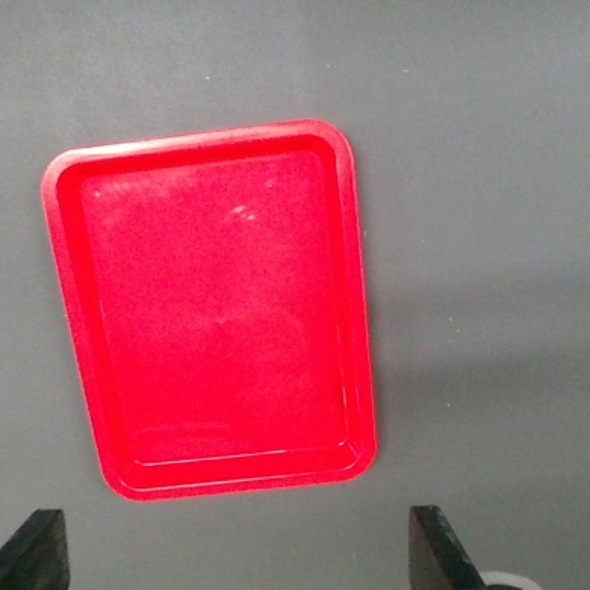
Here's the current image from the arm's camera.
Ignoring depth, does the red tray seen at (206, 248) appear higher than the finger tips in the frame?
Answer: Yes.
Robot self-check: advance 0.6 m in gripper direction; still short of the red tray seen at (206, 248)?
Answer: No.
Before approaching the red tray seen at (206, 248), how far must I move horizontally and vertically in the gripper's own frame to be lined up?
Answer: Left: 5.4 cm; up: 9.8 cm.
